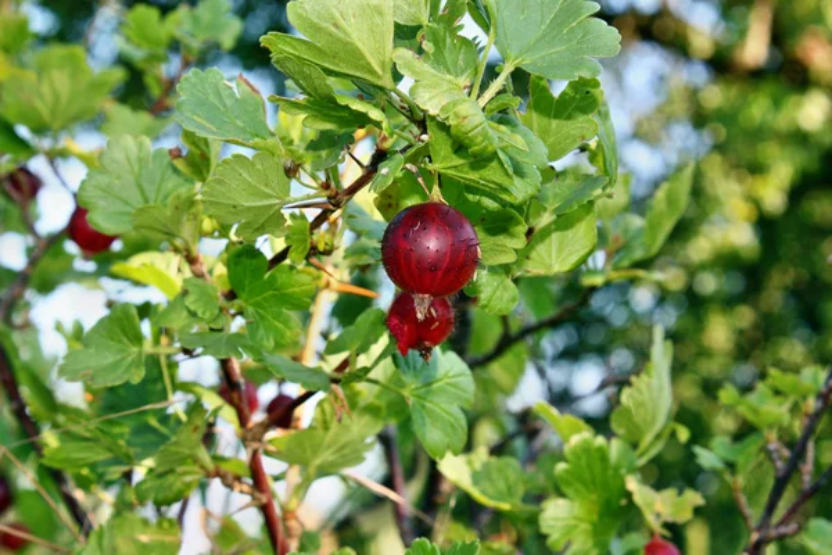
Which one's further back, the red gooseberry near 430,251 or the branch near 533,329?
The branch
what is distance of the green leaf near 646,398 to the camera
About 33.4 cm
How far off is point 402,317 from whoever took this picture?
About 27.7 cm
nearer the camera? point 529,53 or point 648,242
Point 529,53
Camera-to-point 287,283 range?
About 28.3 cm
Work out how far the green leaf near 646,398 is from the red gooseberry near 430,251.
About 10.3 cm
Using depth, how far is point 402,317 from the branch near 533,329?
About 11.1 cm
